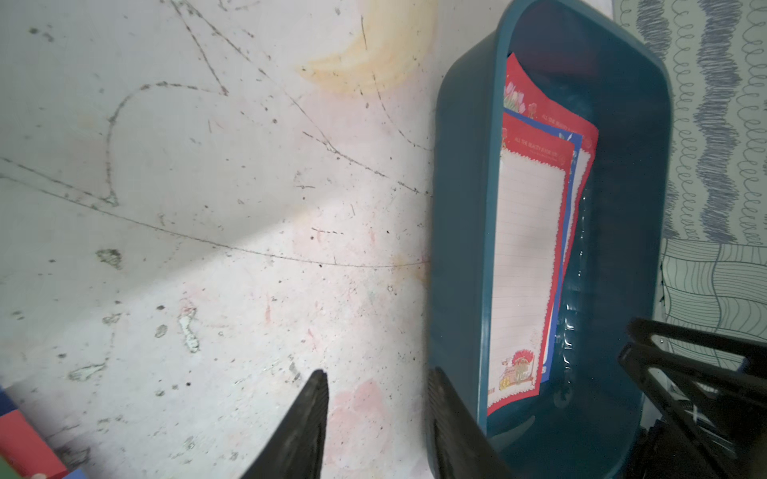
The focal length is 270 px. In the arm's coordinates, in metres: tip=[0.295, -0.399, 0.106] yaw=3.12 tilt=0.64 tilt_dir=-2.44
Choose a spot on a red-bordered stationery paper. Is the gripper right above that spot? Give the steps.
Red-bordered stationery paper: pixel (536, 155)
Spot straight below the gripper: (311, 310)
Offset right in the picture: about 0.213 m
Offset up in the picture: about 0.110 m
Picture right, in the arm's axes = (cos(yaw), sin(yaw)) = (cos(3.12), sin(3.12)) = (-1.000, 0.022)
Picture up, in the arm's axes = (-sin(yaw), cos(yaw)) = (-0.022, -1.000)
Move = offset right * picture right + offset up * picture up = 0.213 * (-1.000, 0.022) + 0.110 * (-0.022, -1.000) = (-0.215, -0.105) m
Goal = tip + move = (0.295, -0.399) + (-0.215, -0.105) = (0.080, -0.504) m
Length of the move = sqrt((-0.215)^2 + (-0.105)^2) = 0.239 m
Lined up (within 0.02 m)? 0.239 >= 0.02, so no
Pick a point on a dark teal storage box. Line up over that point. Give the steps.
Dark teal storage box: pixel (589, 65)
Spot straight below the gripper: (311, 310)
Offset right in the picture: about 0.228 m
Offset up in the picture: about 0.175 m
Picture right, in the arm's axes = (cos(yaw), sin(yaw)) = (cos(3.12), sin(3.12)) = (-1.000, 0.022)
Picture up, in the arm's axes = (-sin(yaw), cos(yaw)) = (-0.022, -1.000)
Move = offset right * picture right + offset up * picture up = 0.228 * (-1.000, 0.022) + 0.175 * (-0.022, -1.000) = (-0.232, -0.170) m
Goal = tip + move = (0.295, -0.399) + (-0.232, -0.170) = (0.063, -0.569) m
Length of the move = sqrt((-0.232)^2 + (-0.170)^2) = 0.288 m
Already lined up (within 0.02 m)? 0.288 >= 0.02, so no
